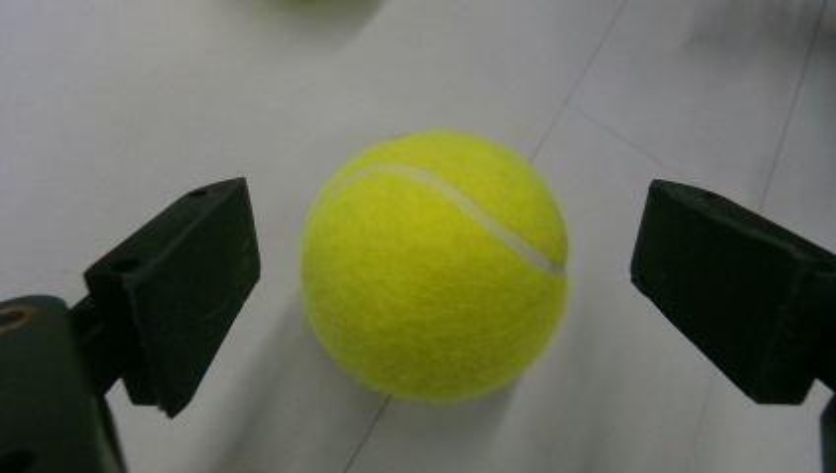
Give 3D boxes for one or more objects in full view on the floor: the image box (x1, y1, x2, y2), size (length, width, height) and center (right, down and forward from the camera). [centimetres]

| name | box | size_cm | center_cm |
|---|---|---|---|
| yellow tennis ball | [302, 130, 568, 402] | [5.4, 5.3, 6.4] | [0.1, 1.2, 10.7] |

